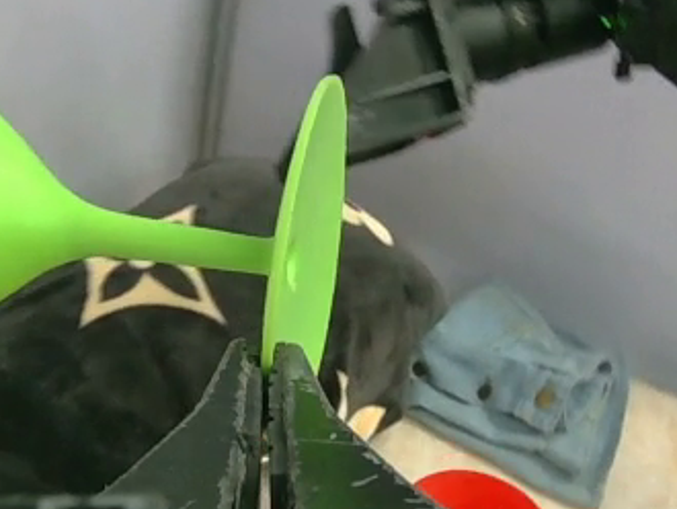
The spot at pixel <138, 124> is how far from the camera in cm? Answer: 90.0
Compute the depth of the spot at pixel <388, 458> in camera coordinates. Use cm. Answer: 81.8
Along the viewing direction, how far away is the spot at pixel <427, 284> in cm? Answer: 83.1
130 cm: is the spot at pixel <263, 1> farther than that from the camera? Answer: No.
